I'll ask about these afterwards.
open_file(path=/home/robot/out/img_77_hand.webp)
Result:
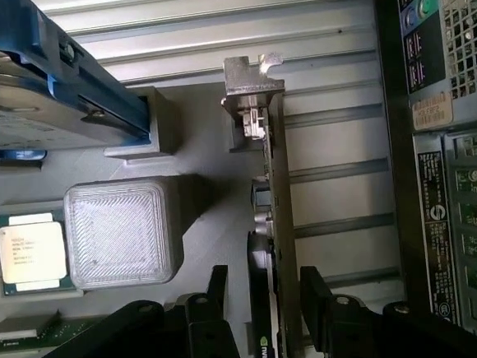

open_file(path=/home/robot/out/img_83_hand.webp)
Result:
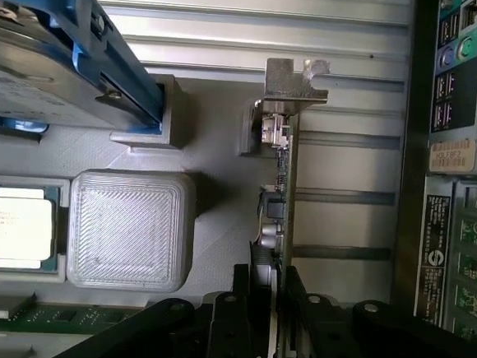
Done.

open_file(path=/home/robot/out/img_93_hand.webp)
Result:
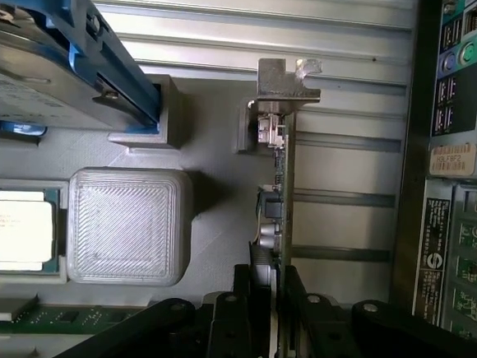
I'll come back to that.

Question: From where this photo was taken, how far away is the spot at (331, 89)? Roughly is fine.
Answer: Approx. 0.23 m

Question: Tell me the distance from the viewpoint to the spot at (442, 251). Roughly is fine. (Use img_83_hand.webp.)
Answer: Approx. 0.21 m

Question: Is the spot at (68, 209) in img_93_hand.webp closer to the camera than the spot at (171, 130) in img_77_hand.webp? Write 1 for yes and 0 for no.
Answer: 1

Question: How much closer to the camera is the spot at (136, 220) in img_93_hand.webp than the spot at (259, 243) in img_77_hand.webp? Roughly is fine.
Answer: 0.08 m

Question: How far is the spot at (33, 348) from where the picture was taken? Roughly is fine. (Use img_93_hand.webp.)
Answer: Approx. 0.21 m

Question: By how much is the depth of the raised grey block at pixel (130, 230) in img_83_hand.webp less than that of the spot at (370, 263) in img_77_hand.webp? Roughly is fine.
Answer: 0.16 m

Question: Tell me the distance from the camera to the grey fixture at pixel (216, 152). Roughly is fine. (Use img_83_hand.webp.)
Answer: Approx. 0.22 m

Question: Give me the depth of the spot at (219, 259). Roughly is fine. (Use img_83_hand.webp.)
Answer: Approx. 0.22 m

